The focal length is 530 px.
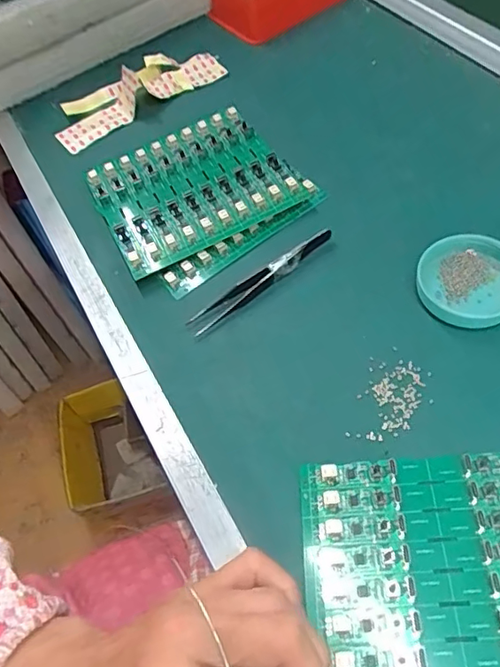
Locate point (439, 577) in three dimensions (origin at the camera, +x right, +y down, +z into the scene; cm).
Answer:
(9.0, 11.6, 24.6)

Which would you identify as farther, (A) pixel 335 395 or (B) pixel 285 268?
(B) pixel 285 268

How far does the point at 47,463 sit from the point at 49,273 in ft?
1.461

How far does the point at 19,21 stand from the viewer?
1.649 feet

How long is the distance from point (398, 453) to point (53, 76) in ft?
1.630

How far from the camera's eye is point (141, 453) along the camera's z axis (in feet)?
3.673

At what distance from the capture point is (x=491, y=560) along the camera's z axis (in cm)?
24.6

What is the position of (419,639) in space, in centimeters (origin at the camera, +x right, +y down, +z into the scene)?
(7.6, 13.7, 23.3)

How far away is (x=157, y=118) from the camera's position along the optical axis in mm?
502

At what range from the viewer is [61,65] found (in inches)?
21.01

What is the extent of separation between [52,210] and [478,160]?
340 mm

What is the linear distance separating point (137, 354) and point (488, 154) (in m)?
0.297

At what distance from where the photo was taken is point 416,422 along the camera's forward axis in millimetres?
291

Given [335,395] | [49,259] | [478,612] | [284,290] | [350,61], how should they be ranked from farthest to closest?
[49,259], [350,61], [284,290], [335,395], [478,612]

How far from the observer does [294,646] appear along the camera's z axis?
0.205 metres

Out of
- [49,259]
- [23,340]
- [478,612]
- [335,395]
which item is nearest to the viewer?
[478,612]

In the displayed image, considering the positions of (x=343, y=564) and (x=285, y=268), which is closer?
(x=343, y=564)

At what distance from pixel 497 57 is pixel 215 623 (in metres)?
0.498

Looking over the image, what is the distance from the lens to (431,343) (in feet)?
1.031

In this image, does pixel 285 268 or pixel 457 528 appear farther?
pixel 285 268

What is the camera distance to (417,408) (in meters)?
0.295

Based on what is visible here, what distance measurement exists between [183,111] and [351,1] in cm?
22.5

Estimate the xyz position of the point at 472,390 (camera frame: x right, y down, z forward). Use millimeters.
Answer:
(128, 33, 296)
